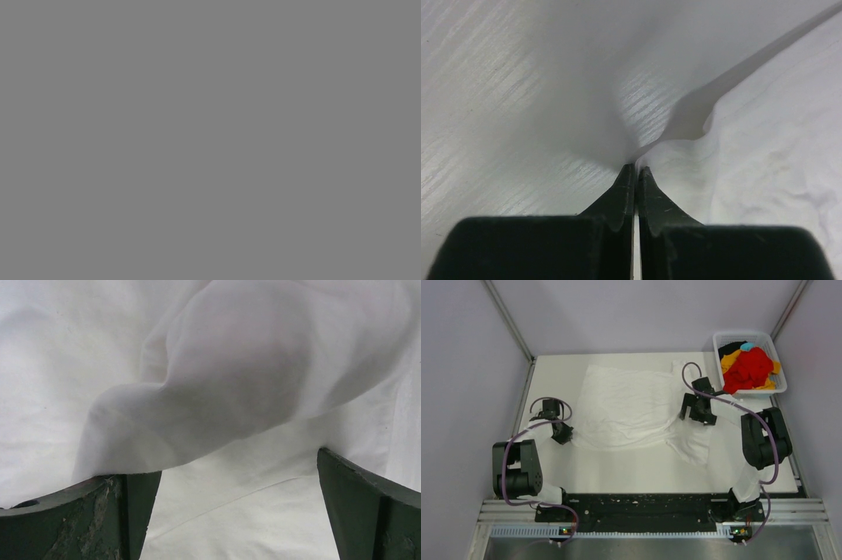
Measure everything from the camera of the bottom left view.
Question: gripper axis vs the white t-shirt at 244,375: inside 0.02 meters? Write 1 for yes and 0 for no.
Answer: 0

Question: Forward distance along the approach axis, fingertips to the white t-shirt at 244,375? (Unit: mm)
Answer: 20 millimeters.

